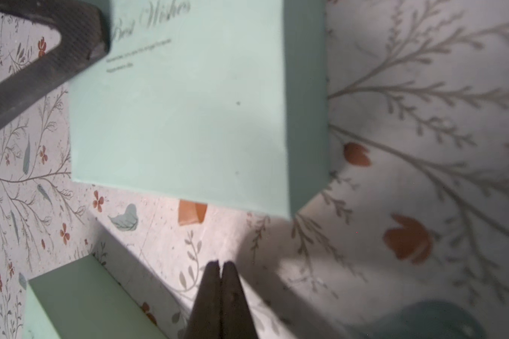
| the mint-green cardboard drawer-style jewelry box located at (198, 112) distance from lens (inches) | 3 |
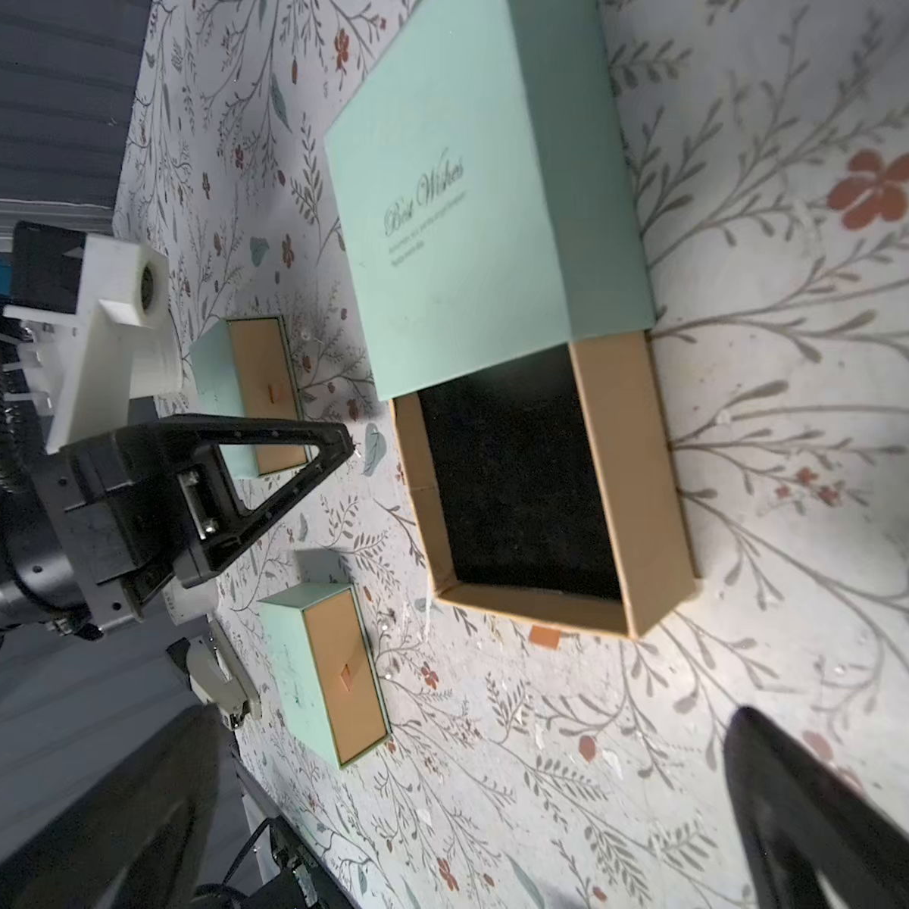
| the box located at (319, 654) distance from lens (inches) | 12 |
